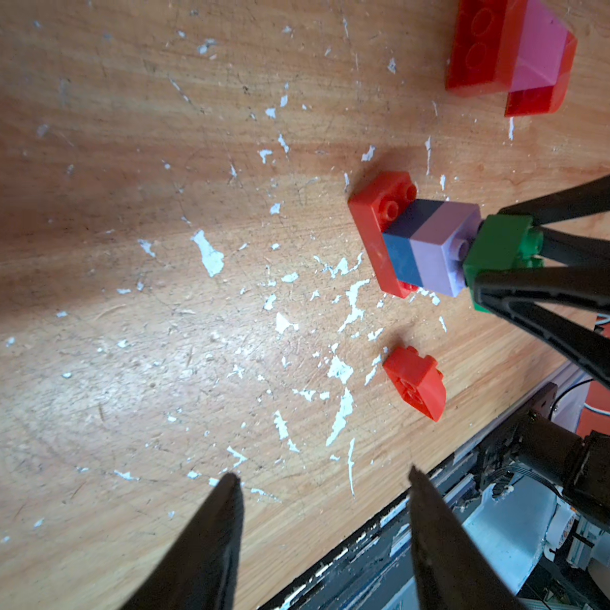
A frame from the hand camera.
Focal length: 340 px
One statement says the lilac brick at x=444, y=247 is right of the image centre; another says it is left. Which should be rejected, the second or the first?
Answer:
The second
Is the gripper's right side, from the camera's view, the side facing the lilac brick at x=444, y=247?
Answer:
Yes
